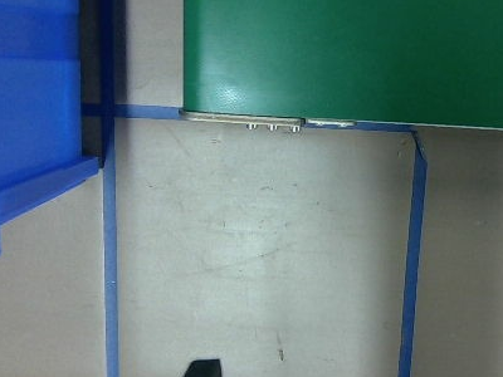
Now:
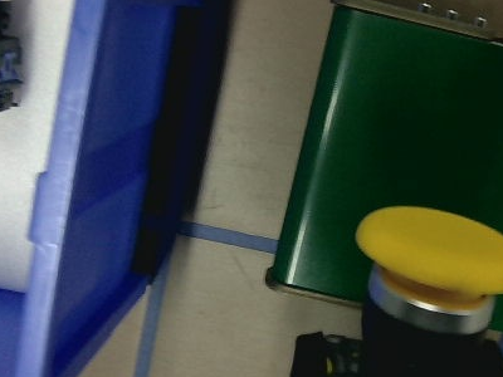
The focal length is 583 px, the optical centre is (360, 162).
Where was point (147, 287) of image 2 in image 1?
[99, 170]
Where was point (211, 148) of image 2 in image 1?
[129, 34]
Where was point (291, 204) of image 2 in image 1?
[184, 39]
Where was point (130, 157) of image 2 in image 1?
[53, 37]
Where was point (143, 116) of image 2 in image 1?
[60, 3]
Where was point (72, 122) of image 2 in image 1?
out of view
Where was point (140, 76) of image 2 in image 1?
out of view
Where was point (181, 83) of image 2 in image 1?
out of view
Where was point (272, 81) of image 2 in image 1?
out of view
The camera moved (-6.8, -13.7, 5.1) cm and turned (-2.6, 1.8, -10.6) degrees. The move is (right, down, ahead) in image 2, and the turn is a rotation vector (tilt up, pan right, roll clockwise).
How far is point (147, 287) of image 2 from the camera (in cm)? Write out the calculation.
Match in image 1: (99, 170)
Lens distortion: small
With the camera's turn undone = (99, 170) rotated by (2.6, -1.8, 10.6) degrees = (82, 93)
Disparity in y = 93 − 287 = -194 px
Pixels from centre = 93 − 162 = -69 px
Depth = (focal length × move down − pixels from centre × move ahead) ÷ disparity = (583 × (-13.7) − (-69) × 5.1) ÷ (-194) = (-7987.1 − (-351.9)) ÷ (-194) = -7635.2 ÷ (-194) = 39.4 cm
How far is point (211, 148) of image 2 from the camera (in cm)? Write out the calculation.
Match in image 1: (129, 34)
Lens distortion: small
With the camera's turn undone = (129, 34) rotated by (2.6, -1.8, 10.6) degrees = (135, -39)
Disparity in y = -39 − 148 = -187 px
Pixels from centre = -39 − 162 = -201 px
Depth = (focal length × move down − pixels from centre × move ahead) ÷ disparity = (583 × (-13.7) − (-201) × 5.1) ÷ (-187) = (-7987.1 − (-1025.1)) ÷ (-187) = -6962 ÷ (-187) = 37.2 cm
